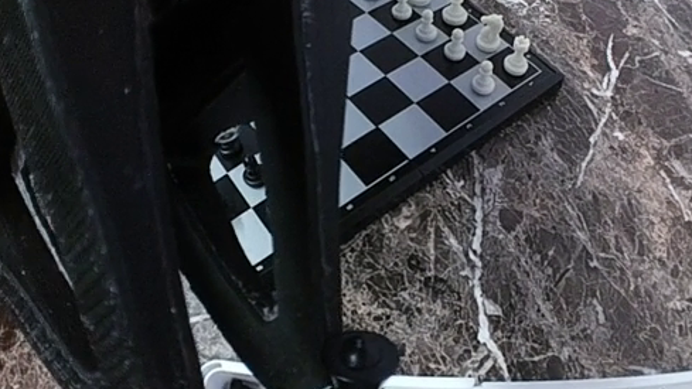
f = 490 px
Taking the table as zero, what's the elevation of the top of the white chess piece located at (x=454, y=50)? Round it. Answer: 4 centimeters
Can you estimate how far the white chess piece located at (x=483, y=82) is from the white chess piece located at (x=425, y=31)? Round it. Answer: 6 centimeters
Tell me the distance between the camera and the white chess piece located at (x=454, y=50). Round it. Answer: 33 centimeters
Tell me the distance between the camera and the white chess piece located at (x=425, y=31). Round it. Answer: 34 centimeters
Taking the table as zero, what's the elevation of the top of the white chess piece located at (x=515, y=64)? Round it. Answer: 4 centimeters
